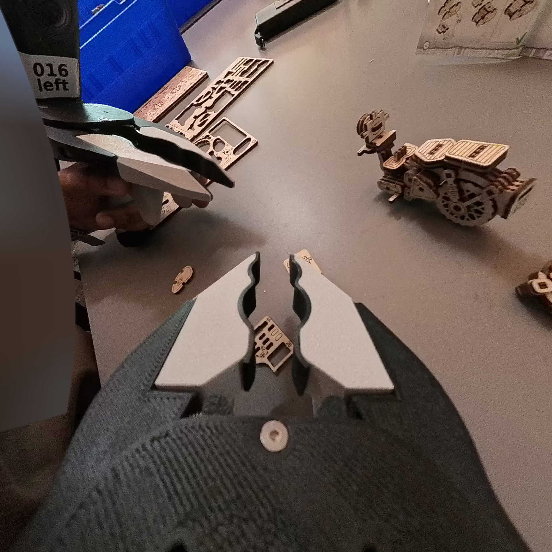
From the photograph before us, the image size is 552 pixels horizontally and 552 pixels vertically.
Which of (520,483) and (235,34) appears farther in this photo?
(235,34)

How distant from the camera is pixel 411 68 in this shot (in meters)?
0.23

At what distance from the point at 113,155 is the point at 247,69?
1.057ft

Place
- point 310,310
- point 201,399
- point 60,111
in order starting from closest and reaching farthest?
point 201,399
point 310,310
point 60,111

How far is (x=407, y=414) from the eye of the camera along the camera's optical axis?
2.27 inches

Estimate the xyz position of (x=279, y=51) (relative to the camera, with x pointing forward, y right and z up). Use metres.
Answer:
(0.353, 0.005, 0.342)

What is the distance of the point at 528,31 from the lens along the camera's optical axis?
182 mm

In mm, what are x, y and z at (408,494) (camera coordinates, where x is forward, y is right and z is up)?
(42, 24, -40)

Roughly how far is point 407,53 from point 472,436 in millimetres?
345

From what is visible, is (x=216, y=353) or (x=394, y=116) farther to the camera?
(x=394, y=116)

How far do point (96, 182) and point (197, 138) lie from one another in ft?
0.62

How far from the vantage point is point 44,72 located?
174 mm

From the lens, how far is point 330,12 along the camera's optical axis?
1.143 ft

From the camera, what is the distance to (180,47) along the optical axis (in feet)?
1.46

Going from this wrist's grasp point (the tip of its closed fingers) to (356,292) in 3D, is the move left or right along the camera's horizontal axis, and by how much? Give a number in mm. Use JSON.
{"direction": "right", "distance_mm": 56}

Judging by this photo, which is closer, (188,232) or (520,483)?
(520,483)

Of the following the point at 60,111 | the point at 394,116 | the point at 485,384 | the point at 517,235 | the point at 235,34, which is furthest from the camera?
the point at 235,34

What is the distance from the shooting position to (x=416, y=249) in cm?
15.8

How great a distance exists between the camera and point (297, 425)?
5.2cm

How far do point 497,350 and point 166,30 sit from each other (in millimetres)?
648

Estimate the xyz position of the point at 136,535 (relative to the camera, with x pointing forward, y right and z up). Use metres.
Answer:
(0.038, -0.023, -0.042)

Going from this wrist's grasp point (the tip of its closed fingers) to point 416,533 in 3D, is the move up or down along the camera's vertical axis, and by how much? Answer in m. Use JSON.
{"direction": "down", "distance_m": 0.057}

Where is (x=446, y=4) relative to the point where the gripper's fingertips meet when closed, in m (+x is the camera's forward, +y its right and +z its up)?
(0.046, 0.146, 0.219)

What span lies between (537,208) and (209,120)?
1.209 feet

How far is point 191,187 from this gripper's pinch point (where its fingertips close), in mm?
78

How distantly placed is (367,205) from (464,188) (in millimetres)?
64

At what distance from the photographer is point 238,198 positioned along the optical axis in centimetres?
24.5
